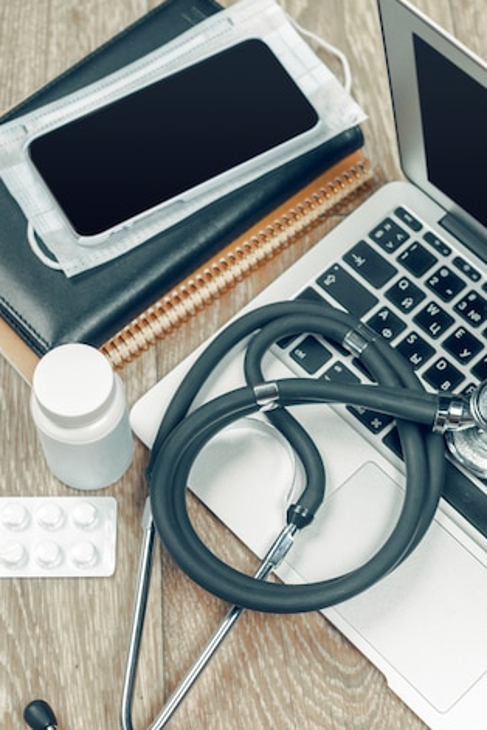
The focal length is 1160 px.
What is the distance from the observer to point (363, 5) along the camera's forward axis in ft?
3.00

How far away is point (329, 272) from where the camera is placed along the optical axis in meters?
0.80

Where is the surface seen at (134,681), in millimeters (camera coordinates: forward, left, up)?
(711, 68, -196)

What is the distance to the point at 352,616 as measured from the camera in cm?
73

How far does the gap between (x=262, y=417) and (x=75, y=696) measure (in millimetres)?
215

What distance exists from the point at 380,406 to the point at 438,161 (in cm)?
18

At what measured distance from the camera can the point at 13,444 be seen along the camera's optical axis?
2.58 ft

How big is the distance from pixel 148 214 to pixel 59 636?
0.95 ft

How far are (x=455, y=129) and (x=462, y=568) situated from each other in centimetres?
28

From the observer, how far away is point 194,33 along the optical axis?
2.83ft

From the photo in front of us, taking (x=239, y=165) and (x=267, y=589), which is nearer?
(x=267, y=589)

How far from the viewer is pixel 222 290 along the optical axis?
0.83 m

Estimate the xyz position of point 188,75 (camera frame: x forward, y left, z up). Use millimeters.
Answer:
(838, 40, 209)

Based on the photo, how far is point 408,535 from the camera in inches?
27.6

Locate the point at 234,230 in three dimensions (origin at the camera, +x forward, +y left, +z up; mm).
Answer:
(820, 6, 95)

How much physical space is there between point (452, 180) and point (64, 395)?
302 millimetres

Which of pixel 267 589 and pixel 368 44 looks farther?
pixel 368 44

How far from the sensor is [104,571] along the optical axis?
75cm

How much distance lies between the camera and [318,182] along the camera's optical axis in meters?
0.85

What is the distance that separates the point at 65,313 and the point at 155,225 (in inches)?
3.5

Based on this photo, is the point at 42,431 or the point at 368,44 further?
the point at 368,44
